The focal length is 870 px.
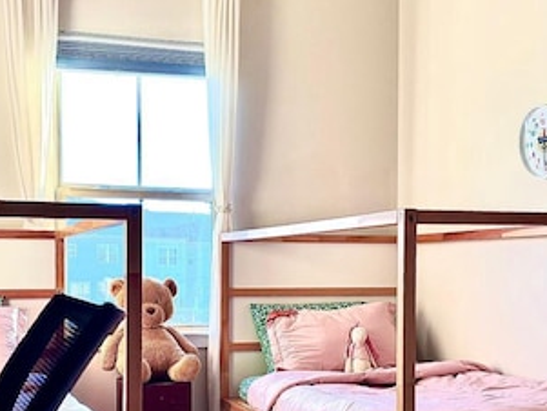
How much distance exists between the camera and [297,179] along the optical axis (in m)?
4.62

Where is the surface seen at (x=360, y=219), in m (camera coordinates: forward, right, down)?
(2.83, 0.28, 0.05)

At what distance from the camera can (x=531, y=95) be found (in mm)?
3776

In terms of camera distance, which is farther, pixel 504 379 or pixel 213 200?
pixel 213 200

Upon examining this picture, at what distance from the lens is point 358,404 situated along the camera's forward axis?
9.91 feet

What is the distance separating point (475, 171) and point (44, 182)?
6.61 feet

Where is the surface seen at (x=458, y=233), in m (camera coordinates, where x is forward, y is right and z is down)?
(4.26, 0.90, 0.14)

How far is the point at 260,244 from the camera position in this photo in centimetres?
452

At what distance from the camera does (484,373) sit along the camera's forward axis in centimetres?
372

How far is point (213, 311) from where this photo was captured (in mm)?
4342

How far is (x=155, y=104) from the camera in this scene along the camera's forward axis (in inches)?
176

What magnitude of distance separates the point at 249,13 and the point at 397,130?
3.29ft

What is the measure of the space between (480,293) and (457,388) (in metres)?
0.78

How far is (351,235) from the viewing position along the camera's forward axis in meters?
4.67

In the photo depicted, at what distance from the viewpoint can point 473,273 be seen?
13.6 feet

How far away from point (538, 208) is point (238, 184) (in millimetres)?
1530

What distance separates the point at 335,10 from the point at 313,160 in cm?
81

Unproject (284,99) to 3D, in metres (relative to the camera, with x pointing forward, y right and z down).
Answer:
(4.63, 0.06, -0.55)

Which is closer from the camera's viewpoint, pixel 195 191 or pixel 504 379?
pixel 504 379

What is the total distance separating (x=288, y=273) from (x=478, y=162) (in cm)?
112
